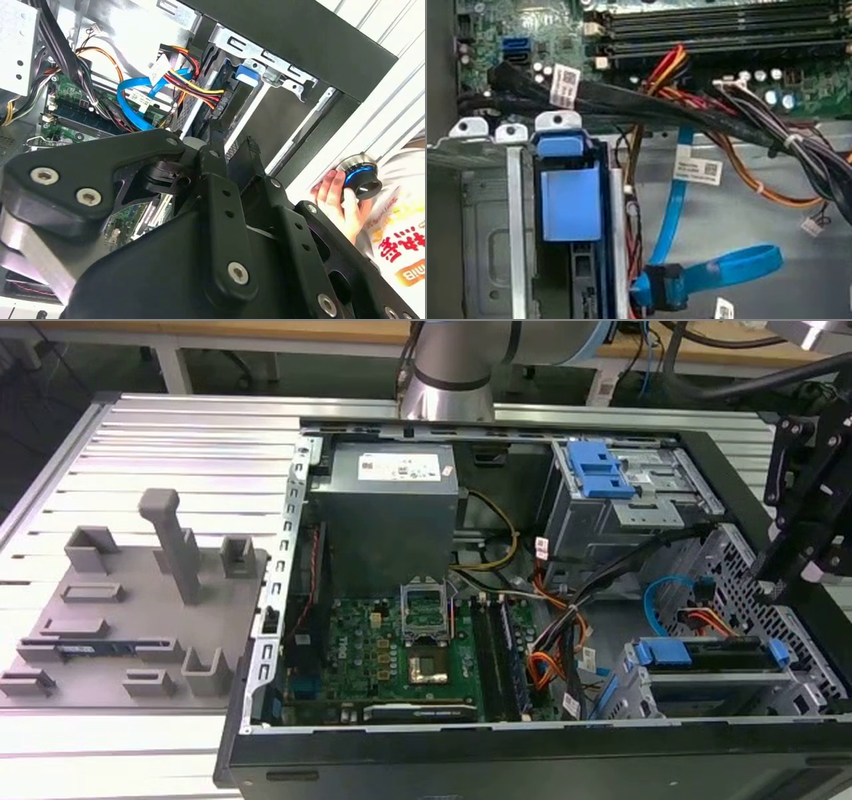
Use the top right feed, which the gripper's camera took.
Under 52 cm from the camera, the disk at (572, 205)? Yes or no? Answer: Yes.
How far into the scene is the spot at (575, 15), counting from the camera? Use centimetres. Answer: 36.6 cm.
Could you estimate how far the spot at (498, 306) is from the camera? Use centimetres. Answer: 36.5 cm.
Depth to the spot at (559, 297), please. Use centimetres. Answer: 22.1 cm.
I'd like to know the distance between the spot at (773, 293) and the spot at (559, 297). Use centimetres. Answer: 19.1 cm.
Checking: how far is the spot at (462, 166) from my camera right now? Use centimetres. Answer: 33.2 cm.
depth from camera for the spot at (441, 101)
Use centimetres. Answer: 30.9 cm.
